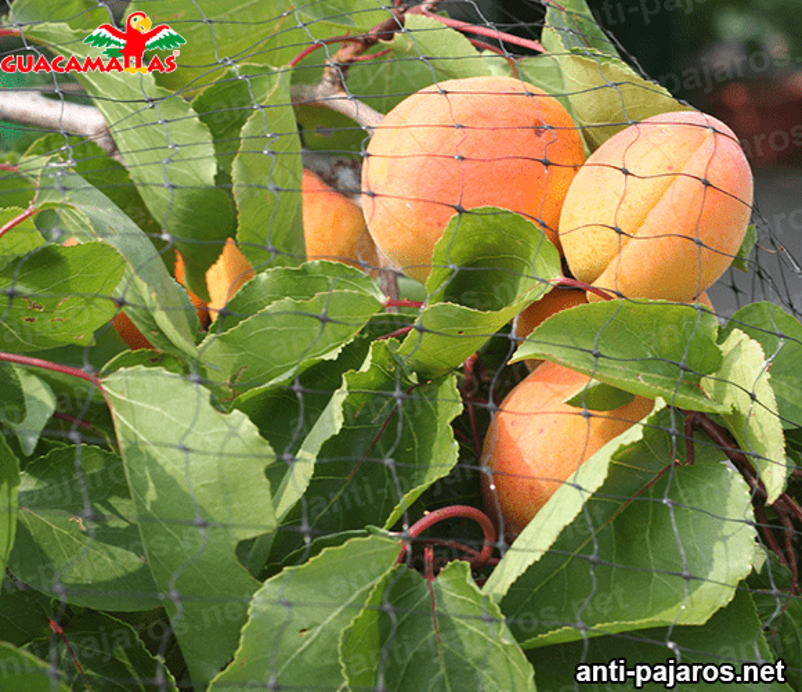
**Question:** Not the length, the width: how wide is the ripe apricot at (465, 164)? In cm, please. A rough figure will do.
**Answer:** ~5 cm

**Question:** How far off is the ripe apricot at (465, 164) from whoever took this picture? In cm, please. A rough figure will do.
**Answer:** ~29 cm

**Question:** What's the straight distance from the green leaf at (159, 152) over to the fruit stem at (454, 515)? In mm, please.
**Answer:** ~110 mm

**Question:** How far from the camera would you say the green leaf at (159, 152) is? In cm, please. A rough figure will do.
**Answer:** ~31 cm

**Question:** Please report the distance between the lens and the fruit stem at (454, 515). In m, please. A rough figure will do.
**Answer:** ~0.28 m

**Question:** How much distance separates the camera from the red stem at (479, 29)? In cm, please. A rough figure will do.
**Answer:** ~35 cm

